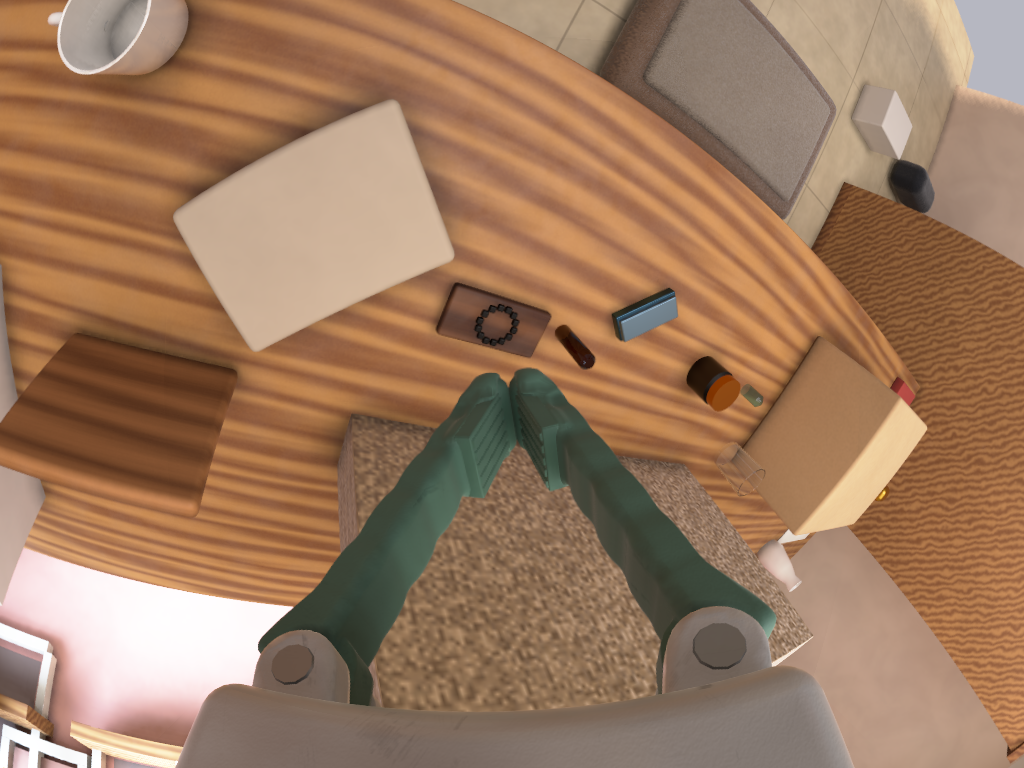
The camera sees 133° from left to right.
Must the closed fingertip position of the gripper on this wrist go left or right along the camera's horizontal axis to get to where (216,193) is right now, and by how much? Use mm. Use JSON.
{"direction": "left", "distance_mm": 245}

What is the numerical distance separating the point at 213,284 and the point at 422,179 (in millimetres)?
209

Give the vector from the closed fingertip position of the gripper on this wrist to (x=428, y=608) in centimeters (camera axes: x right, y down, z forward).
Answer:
(-6.9, 17.6, 15.1)

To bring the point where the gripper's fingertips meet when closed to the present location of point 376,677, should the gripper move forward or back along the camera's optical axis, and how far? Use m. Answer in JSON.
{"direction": "forward", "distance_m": 0.080}

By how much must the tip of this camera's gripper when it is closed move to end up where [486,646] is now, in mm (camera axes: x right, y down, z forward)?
(-21, 205, 140)

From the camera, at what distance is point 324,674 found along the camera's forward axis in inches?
2.46

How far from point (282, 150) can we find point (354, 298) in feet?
0.49

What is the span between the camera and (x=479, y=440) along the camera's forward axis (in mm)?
140

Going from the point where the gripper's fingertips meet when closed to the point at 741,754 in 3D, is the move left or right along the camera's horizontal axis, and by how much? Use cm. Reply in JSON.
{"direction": "right", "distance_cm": 2.7}

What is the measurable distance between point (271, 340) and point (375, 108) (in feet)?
0.75

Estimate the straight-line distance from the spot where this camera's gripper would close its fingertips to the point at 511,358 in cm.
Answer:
35.3

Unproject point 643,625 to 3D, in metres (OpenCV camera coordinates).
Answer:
(0.137, 0.251, 0.400)

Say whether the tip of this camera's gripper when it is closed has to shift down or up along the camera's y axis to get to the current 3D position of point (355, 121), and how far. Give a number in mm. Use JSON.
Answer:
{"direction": "up", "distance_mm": 218}

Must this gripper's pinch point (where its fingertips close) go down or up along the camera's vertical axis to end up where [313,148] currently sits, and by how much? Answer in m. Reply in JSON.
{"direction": "up", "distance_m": 0.198}

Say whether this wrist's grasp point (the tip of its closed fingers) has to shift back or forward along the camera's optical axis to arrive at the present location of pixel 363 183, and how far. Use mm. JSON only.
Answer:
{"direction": "forward", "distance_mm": 150}

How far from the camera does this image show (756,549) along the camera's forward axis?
4.139 ft

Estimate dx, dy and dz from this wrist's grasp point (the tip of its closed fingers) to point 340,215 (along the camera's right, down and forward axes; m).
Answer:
(-0.145, -0.150, 0.159)

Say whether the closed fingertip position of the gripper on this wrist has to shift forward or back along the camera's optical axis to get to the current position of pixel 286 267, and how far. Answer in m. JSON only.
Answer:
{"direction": "forward", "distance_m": 0.167}

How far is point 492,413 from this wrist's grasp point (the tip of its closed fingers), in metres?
0.03

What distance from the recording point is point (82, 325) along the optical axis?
0.32 m
